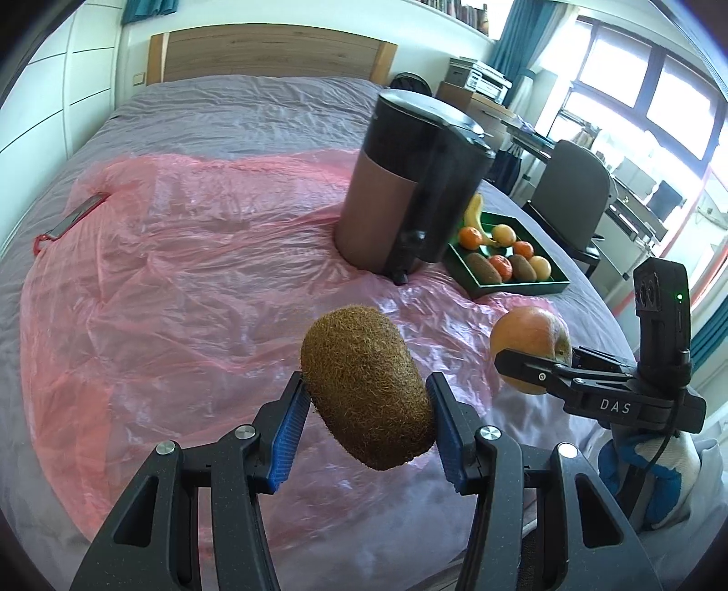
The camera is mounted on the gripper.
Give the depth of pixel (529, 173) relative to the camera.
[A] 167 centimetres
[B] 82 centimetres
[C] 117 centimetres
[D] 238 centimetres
[A]
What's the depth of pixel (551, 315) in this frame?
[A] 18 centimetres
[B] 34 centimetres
[A]
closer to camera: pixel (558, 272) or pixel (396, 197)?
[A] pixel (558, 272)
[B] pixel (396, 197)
[B]
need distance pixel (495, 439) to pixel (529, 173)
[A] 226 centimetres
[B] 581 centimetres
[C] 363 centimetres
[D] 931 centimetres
[A]
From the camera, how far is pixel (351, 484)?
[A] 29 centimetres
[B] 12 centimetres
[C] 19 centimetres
[C]
